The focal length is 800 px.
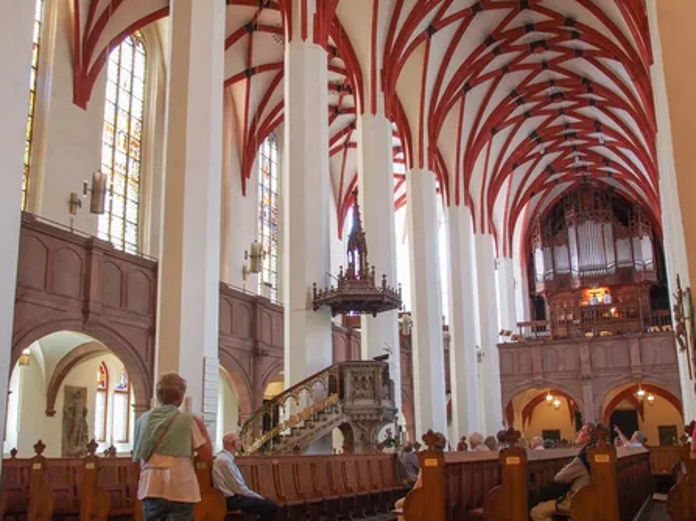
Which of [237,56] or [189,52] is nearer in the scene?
[189,52]

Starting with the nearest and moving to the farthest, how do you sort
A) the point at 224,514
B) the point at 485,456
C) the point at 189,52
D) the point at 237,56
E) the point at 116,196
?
1. the point at 224,514
2. the point at 485,456
3. the point at 189,52
4. the point at 116,196
5. the point at 237,56

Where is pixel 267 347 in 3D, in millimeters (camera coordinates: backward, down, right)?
(-20163, 2195, -2038)

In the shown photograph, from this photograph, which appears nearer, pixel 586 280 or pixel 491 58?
pixel 491 58

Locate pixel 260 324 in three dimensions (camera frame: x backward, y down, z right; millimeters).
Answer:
(-20030, 1596, -2179)

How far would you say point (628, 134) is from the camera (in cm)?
3104

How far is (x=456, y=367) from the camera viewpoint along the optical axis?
25.6 meters

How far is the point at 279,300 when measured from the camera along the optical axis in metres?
24.8

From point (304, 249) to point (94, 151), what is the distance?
19.3 ft

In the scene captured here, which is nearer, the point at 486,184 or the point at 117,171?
the point at 117,171

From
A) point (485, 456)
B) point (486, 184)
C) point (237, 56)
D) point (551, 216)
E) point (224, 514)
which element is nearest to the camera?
point (224, 514)

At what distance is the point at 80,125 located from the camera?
18.0 metres

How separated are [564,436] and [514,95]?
591 inches

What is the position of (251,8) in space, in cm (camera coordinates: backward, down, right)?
(-2167, -678, -260)

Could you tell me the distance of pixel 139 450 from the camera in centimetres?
453

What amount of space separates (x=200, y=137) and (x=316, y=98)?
533 cm

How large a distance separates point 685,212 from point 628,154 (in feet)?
99.4

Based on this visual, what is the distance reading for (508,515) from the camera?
261 inches

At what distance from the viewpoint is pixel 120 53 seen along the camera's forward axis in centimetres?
1999

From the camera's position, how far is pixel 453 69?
2476 cm

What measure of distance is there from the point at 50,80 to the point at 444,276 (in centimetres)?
2154

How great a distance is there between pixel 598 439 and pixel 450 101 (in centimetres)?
1964

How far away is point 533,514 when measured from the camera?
6722mm
